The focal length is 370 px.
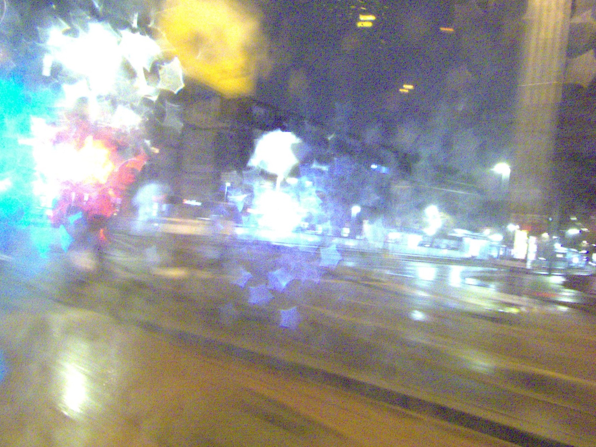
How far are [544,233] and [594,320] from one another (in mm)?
7219

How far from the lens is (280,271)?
4722 mm

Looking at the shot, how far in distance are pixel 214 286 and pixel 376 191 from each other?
64.2 m

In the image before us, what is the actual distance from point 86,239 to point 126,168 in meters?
37.5

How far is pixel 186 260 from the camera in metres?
5.51

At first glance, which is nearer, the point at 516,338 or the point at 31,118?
the point at 516,338

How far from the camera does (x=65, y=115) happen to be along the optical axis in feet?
21.7

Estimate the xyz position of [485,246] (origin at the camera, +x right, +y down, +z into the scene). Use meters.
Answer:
(11.08, 1.31, 22.18)

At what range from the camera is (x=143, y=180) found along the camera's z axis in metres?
43.4

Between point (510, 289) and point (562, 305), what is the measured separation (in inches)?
343

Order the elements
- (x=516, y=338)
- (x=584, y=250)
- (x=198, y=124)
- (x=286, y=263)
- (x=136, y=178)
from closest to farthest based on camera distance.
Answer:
(x=286, y=263)
(x=198, y=124)
(x=516, y=338)
(x=584, y=250)
(x=136, y=178)

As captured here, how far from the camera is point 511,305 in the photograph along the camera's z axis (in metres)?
7.01

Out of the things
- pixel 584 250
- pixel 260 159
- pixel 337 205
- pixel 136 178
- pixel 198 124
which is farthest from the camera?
pixel 337 205

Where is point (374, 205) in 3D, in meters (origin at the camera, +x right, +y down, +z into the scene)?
(14.20, -3.15, 68.88)

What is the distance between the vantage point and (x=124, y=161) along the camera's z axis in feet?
130

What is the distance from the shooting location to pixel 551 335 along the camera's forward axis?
672cm

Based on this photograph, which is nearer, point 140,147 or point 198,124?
point 198,124

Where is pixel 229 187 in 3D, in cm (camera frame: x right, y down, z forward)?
(-209, -105, 1110)

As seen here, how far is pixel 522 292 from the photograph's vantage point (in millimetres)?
6941

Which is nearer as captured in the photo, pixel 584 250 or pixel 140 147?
pixel 584 250

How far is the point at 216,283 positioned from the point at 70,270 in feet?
8.60

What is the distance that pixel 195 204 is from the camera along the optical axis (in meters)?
5.58

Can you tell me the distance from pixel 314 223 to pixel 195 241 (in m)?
54.2
